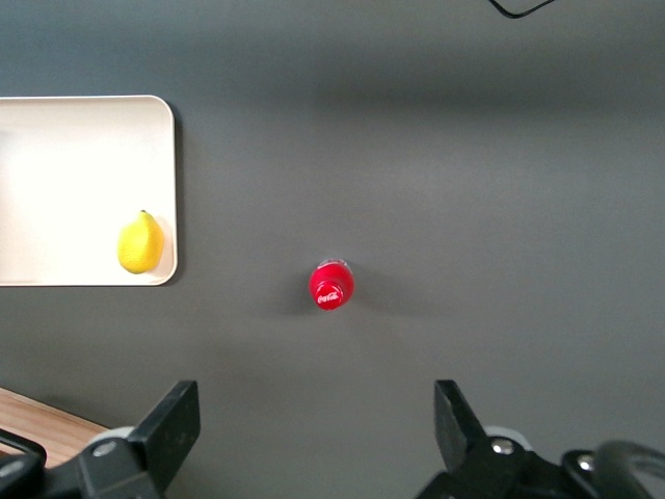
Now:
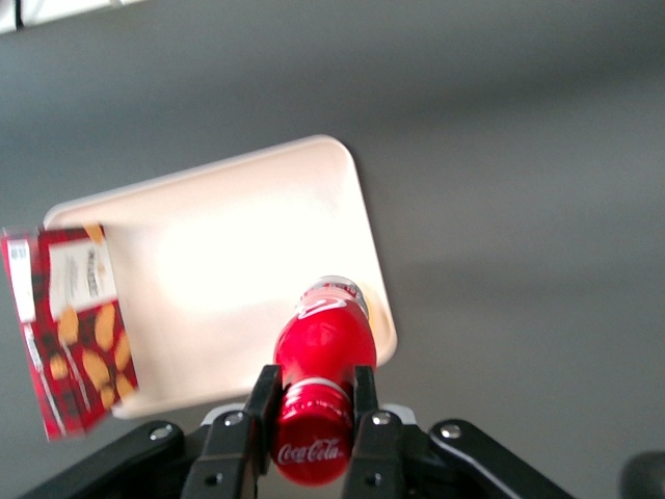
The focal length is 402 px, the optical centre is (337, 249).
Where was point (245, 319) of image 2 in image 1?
[63, 226]
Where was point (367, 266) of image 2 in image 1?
[168, 204]
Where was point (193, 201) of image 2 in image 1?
[44, 121]
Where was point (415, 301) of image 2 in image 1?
[200, 242]
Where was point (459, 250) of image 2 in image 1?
[243, 208]
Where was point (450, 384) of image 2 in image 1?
[215, 317]
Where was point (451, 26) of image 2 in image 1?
[270, 37]
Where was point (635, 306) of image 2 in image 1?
[371, 285]
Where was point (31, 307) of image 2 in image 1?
out of view
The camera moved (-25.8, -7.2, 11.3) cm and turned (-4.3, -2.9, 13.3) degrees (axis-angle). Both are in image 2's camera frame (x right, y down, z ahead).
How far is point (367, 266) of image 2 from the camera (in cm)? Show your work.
Match in image 1: (168, 204)
Lens distortion: small
Corrected for the turn = (168, 204) rotated by (4.3, 2.9, -13.3) degrees = (181, 212)
Disparity in x = 181 - 367 = -186 px
Pixels from centre = 181 - 337 = -156 px
Depth = (focal length × move right - pixels from centre × move ahead) / disparity = (402 × (-25.8) - (-156) × 11.3) / (-186) = (-10371.6 - (-1762.8)) / (-186) = -8608.8 / (-186) = 46.3 cm
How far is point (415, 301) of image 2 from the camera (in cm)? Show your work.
Match in image 1: (200, 242)
Lens distortion: small
Corrected for the turn = (200, 242) rotated by (4.3, 2.9, -13.3) degrees = (221, 241)
Disparity in x = 221 - 415 = -194 px
Pixels from centre = 221 - 337 = -116 px
Depth = (focal length × move right - pixels from centre × move ahead) / disparity = (402 × (-25.8) - (-116) × 11.3) / (-194) = (-10371.6 - (-1310.8)) / (-194) = -9060.8 / (-194) = 46.7 cm
